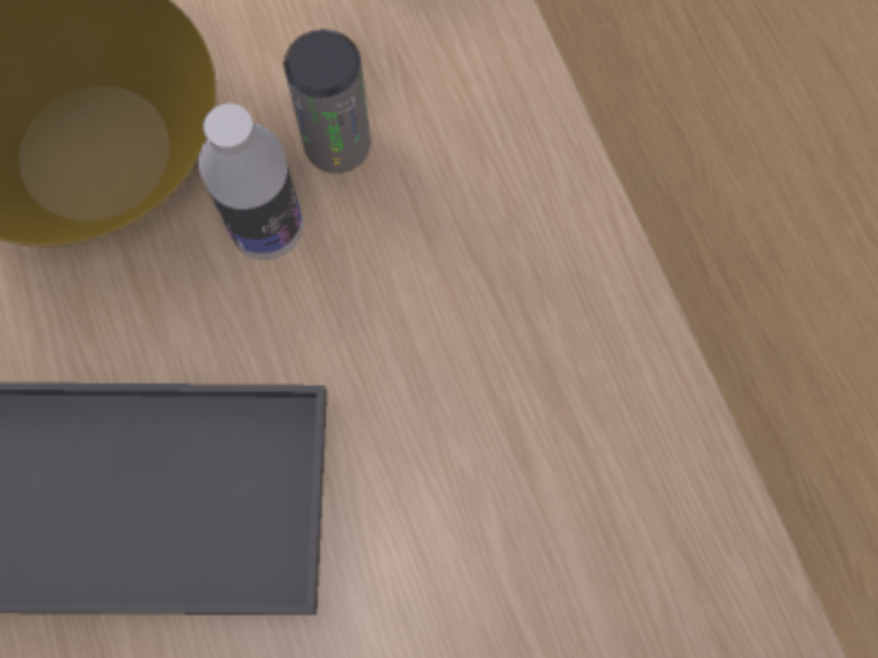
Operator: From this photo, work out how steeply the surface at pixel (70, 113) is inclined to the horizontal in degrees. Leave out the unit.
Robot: 0
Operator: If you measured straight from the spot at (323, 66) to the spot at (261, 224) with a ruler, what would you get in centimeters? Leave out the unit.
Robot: 11.9
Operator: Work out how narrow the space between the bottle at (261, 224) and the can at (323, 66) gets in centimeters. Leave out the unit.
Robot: 3.1
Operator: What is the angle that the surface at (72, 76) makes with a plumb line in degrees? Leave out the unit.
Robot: 40
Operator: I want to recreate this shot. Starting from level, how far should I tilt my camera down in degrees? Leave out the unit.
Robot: 74
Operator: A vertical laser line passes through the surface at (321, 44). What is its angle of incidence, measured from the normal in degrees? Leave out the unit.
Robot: 1
